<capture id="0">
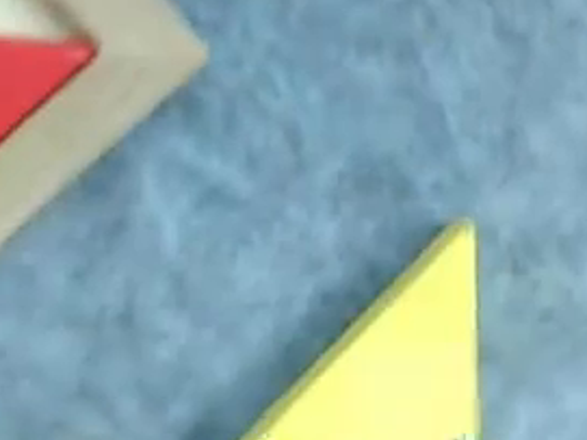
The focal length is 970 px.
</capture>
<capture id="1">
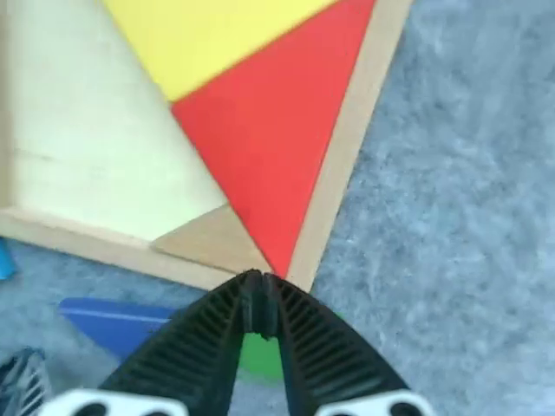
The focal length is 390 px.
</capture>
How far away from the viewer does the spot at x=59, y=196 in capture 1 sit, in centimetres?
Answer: 14.0 cm.
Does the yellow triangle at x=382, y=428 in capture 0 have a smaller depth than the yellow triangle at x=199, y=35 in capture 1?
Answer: No.
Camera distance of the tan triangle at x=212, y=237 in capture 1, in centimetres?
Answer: 13.6 cm.
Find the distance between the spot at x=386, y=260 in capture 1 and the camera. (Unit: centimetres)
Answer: 14.4 cm.
